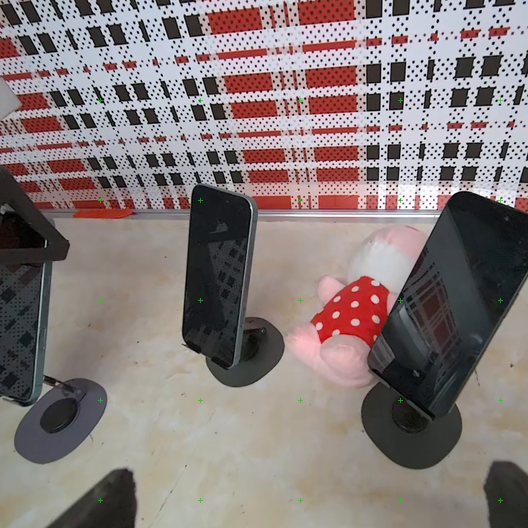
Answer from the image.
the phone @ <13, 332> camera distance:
12.2 inches
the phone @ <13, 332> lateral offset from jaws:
left by 9.9 inches
